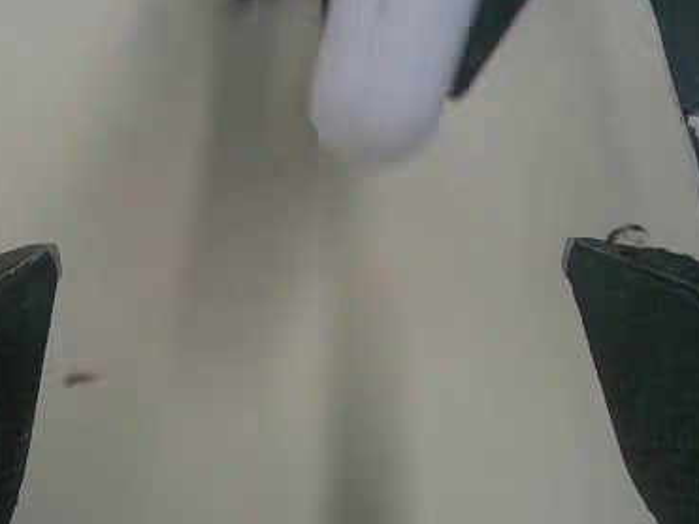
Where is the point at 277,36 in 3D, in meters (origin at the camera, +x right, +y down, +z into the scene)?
(-0.023, -0.073, 0.235)

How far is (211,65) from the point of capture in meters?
0.221

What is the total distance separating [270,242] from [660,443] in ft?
0.388

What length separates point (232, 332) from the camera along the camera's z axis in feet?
0.559

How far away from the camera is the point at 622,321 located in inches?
3.63

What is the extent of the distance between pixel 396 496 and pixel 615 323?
8.1 cm

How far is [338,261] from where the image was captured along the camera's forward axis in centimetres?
18.9

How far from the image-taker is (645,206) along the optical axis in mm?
228

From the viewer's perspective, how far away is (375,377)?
173 millimetres

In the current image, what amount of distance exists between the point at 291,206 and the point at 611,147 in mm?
108

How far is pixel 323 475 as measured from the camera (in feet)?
0.519

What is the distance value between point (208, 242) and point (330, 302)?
34 millimetres

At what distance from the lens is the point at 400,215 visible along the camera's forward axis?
20.1 cm

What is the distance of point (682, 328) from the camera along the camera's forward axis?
8.0 centimetres

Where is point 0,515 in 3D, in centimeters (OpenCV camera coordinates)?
(-3.6, 2.6, 7.4)

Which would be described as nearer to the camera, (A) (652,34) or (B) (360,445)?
(B) (360,445)

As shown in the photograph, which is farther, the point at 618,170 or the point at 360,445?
the point at 618,170

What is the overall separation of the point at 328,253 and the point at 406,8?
0.100 metres

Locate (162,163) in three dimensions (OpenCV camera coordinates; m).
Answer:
(-0.050, -0.026, 0.193)

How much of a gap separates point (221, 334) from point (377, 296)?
0.040 meters
